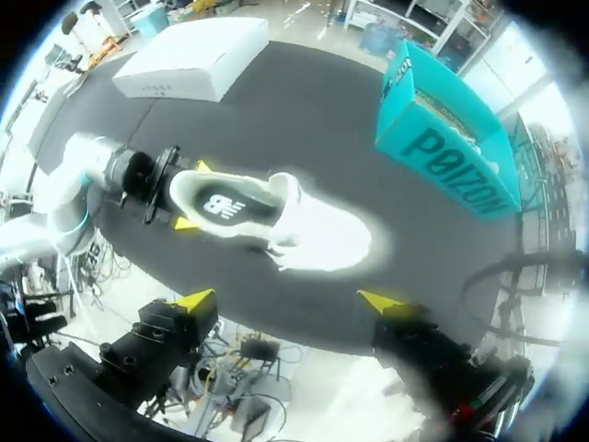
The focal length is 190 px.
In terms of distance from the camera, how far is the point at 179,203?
21.5 cm

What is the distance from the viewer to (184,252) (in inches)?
12.06

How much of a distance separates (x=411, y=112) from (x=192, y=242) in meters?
0.422

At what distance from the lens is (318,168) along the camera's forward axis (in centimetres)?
33.7

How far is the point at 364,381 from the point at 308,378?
441 mm

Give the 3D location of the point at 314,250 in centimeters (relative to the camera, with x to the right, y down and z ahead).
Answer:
(3.5, 3.8, 26.4)

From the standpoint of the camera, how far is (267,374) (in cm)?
78.8

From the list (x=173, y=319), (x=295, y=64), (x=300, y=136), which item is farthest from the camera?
(x=295, y=64)

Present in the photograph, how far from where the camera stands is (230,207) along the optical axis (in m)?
0.280

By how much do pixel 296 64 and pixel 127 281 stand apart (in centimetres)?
153.2

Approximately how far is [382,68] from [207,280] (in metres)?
0.697

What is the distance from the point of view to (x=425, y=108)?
0.196m

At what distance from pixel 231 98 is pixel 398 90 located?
34.6 centimetres

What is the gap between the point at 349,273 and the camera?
0.315m

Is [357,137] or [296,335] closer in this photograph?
[296,335]

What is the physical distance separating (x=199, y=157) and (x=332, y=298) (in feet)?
1.162

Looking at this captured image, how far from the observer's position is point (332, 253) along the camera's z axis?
0.265 meters

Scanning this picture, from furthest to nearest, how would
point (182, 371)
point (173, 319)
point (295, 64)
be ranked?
point (182, 371) > point (295, 64) > point (173, 319)

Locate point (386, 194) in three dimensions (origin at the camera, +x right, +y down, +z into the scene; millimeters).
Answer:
(187, -55, 337)

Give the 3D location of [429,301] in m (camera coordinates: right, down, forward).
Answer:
(0.305, 0.169, 0.314)

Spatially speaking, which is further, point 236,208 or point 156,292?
point 156,292

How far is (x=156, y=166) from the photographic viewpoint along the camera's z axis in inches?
10.24

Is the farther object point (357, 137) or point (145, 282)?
point (145, 282)
